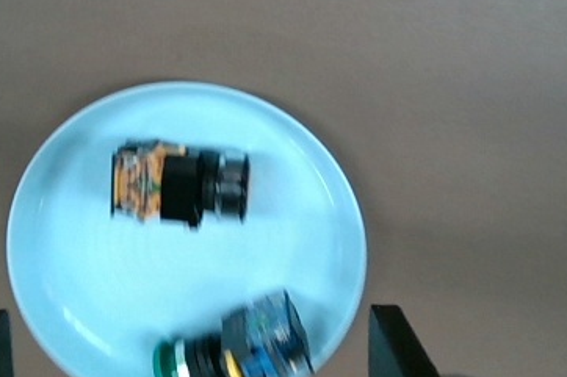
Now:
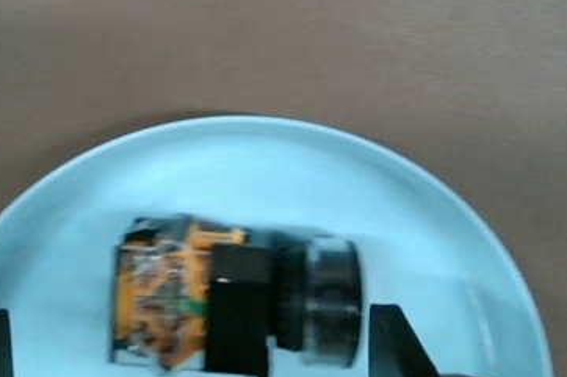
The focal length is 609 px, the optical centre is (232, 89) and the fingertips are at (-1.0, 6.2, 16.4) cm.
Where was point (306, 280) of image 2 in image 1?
[217, 175]
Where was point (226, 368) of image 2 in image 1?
[172, 220]
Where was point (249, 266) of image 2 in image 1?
[186, 167]
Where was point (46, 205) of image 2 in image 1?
[76, 130]
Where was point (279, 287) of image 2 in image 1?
[202, 178]
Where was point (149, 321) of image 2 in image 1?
[132, 195]
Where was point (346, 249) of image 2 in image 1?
[242, 159]
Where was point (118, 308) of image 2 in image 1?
[115, 188]
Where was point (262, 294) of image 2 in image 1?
[192, 182]
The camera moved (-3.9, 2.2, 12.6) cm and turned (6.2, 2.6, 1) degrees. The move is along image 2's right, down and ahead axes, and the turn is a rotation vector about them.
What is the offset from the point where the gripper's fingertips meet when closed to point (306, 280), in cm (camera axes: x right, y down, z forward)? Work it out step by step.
Same point in image 1: (217, 175)
Lens distortion: small
Without the rotation = (217, 175) rotated by (-6.2, -2.6, -1) degrees = (191, 244)
Disparity in x = 191 − 306 = -115 px
Pixels from centre = 191 − 232 = -41 px
Depth = (focal length × move right − pixels from centre × move ahead) ÷ disparity = (609 × (-3.9) − (-41) × 12.6) ÷ (-115) = (-2375.1 − (-516.6)) ÷ (-115) = -1858.5 ÷ (-115) = 16.2 cm
Right of the camera = (x − centre x) × depth ÷ focal length = (306 − 232) × 16.2 ÷ 609 = 2.0 cm
Down from the camera = (y − centre y) × depth ÷ focal length = (280 − 89) × 16.2 ÷ 609 = 5.1 cm
From the fingertips = (right, down, depth) − fingertips = (2.0, 5.1, 16.2) − (-1.0, 6.2, 16.4) = (3.0, -1.1, -0.2) cm
Between the fingers? maybe
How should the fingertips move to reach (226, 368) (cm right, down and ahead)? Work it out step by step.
Same point in image 1: (172, 220)
Lens distortion: small
Without the rotation = (172, 220) rotated by (-6.2, -2.6, -1) degrees = (145, 293)
Disparity in x = 145 − 226 = -81 px
Pixels from centre = 145 − 232 = -87 px
Depth = (focal length × move right − pixels from centre × move ahead) ÷ disparity = (609 × (-3.9) − (-87) × 12.6) ÷ (-81) = (-2375.1 − (-1096.2)) ÷ (-81) = -1278.9 ÷ (-81) = 15.8 cm
Right of the camera = (x − centre x) × depth ÷ focal length = (226 − 232) × 15.8 ÷ 609 = -0.2 cm
Down from the camera = (y − centre y) × depth ÷ focal length = (368 − 89) × 15.8 ÷ 609 = 7.2 cm
From the fingertips = (right, down, depth) − fingertips = (-0.2, 7.2, 15.8) − (-1.0, 6.2, 16.4) = (0.8, 1.0, -0.6) cm
Between the fingers? maybe
